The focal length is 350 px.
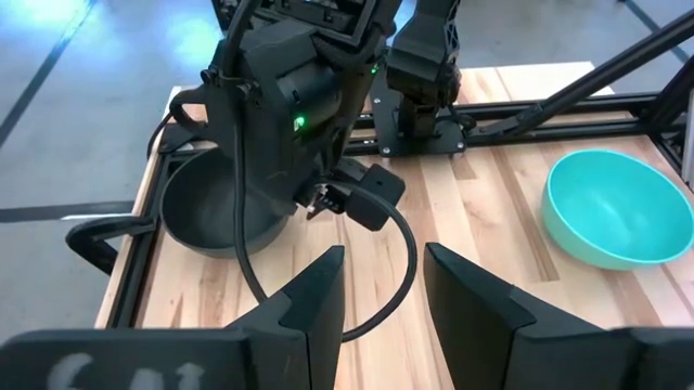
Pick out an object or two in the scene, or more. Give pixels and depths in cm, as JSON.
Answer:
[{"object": "dark bowl", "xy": [211, 206], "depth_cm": 44.1}]

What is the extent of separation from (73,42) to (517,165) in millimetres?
2819

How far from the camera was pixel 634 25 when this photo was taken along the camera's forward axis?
223.7cm

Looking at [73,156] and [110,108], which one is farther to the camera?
[110,108]

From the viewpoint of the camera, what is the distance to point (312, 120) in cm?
20.8

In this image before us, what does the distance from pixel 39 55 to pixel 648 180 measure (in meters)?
3.00

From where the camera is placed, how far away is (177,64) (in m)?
2.08

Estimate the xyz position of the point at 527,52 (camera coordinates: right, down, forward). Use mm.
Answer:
(1064, -876, 2091)

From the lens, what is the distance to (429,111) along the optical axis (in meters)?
0.46

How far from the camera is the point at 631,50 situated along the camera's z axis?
0.42 metres

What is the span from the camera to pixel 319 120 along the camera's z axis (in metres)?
0.22

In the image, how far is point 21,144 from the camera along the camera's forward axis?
5.695 ft

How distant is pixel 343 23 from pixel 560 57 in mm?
2353

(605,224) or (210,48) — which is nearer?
(605,224)

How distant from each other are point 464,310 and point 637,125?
628 millimetres

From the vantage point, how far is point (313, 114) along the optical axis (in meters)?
0.21

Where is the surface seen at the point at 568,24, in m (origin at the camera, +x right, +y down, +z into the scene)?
(1.419, -1.131, 2.256)
